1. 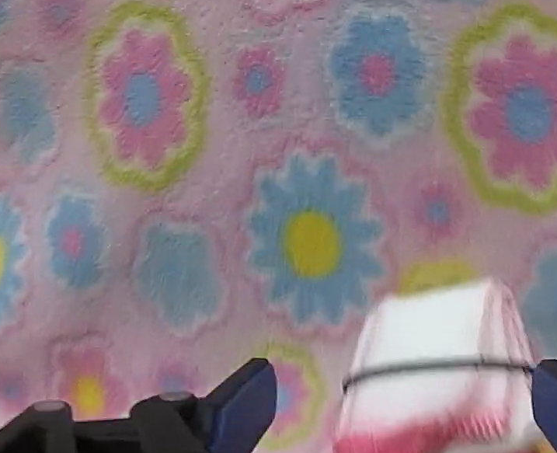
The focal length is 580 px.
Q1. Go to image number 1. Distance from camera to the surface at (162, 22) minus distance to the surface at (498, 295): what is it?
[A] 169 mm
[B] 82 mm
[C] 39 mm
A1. C

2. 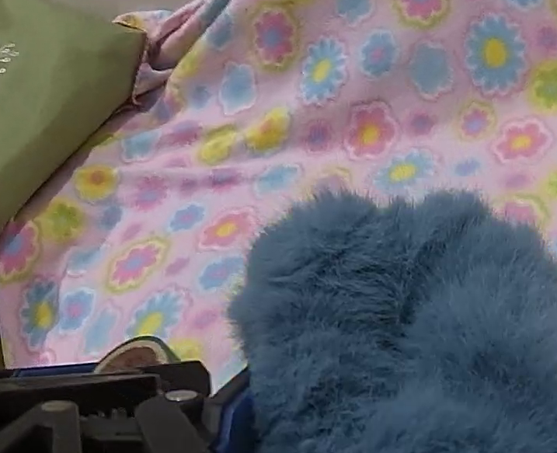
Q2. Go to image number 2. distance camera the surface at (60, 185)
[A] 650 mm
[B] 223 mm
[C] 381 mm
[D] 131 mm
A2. A

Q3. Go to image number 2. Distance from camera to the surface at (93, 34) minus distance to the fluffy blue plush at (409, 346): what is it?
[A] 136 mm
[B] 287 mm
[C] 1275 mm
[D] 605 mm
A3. D

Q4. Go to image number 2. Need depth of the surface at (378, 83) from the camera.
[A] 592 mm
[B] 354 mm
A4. A

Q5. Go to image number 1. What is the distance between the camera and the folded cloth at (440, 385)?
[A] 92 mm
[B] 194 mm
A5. B

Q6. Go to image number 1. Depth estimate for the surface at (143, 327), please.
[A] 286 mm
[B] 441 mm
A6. A

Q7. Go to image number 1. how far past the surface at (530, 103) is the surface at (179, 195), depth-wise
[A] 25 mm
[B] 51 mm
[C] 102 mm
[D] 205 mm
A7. B

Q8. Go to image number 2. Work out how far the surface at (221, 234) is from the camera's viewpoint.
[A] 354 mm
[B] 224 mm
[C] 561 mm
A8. C

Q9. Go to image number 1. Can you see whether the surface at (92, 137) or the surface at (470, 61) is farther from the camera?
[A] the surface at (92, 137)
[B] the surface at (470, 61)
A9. A

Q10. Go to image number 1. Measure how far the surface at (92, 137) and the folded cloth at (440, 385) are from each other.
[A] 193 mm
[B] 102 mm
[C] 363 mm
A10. A

